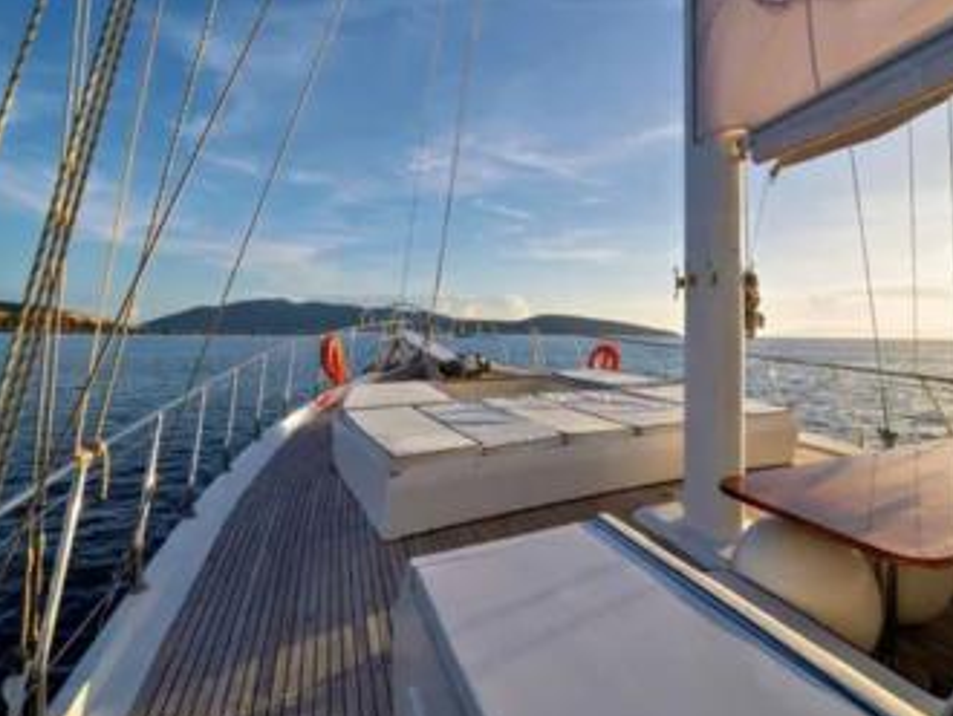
less depth (the white deck bench at pixel x=518, y=454 vs the varnished wooden table)	varnished wooden table
